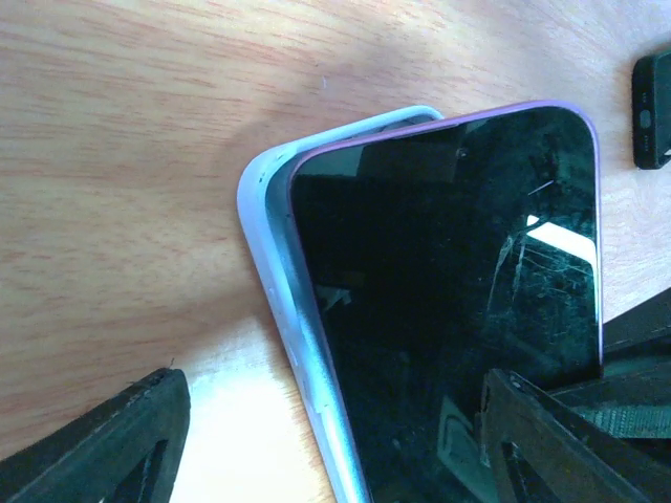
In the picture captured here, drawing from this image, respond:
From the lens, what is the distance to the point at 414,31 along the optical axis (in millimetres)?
136

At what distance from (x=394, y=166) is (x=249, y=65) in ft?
0.15

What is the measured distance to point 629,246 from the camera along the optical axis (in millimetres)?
295

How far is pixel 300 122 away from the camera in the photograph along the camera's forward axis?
0.11 m

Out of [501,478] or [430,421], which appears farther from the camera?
[430,421]

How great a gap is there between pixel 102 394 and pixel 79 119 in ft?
0.19

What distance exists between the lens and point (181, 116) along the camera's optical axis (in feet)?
0.30

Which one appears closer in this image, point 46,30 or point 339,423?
point 46,30

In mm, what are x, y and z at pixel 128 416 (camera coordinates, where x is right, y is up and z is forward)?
(-35, -29, 70)

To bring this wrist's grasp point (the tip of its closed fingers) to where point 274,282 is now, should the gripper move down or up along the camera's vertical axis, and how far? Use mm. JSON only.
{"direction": "up", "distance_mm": 25}

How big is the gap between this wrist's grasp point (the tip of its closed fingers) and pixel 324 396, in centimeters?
1.6

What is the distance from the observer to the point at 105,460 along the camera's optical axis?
62mm

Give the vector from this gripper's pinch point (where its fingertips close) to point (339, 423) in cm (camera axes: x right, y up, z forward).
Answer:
(0.1, -1.5, 1.9)

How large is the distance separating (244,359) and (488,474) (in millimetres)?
77

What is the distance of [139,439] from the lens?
0.07m

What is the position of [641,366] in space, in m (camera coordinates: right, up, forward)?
(0.084, -0.032, 0.111)

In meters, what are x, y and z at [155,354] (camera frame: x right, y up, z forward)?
(-0.041, -0.024, 0.094)

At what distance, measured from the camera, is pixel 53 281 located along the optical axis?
0.08 metres

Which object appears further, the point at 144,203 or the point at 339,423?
the point at 339,423

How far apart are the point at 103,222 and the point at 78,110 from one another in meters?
0.02

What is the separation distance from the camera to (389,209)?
0.306ft

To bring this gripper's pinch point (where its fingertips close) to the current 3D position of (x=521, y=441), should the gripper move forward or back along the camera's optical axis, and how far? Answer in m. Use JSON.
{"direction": "back", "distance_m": 0.021}

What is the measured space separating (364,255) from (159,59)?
0.06 meters

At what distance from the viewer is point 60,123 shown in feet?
0.26

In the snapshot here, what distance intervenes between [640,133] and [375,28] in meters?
0.24
